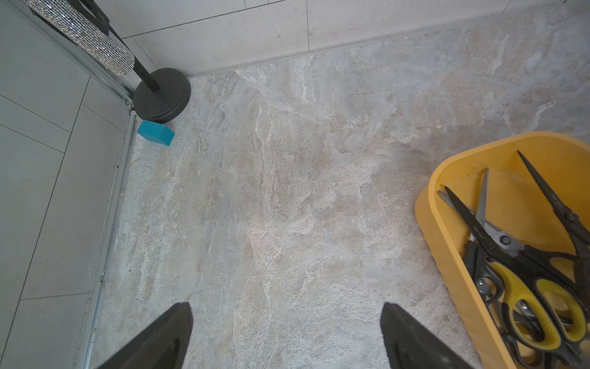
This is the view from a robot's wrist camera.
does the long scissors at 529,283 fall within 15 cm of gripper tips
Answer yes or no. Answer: no
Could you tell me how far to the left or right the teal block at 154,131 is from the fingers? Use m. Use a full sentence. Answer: Lining my fingers up with the teal block at 154,131 takes a sideways move of 0.228 m to the left.
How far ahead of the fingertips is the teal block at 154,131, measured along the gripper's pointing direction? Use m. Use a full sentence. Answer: Depth-wise, along the approach, the teal block at 154,131 lies in front of the fingers by 0.297 m.
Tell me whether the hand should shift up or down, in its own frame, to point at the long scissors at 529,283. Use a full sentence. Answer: For pointing at the long scissors at 529,283, the required vertical shift in the gripper frame is down.
